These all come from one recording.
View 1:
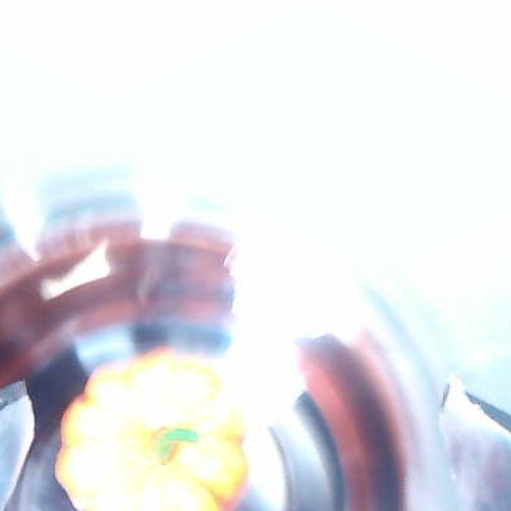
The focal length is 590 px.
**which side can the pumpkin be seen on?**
Left.

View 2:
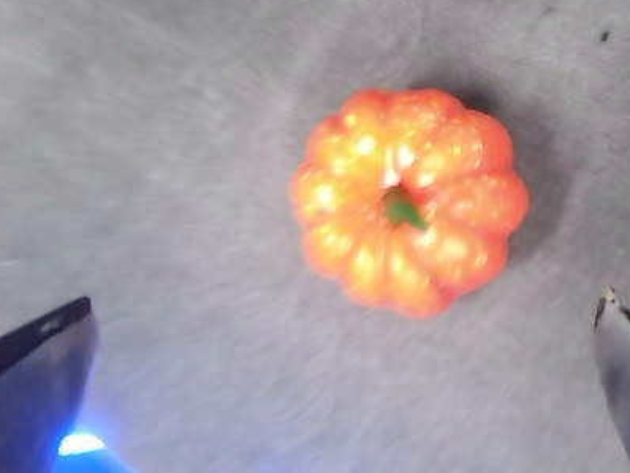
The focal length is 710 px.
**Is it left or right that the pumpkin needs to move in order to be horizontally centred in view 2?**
Left.

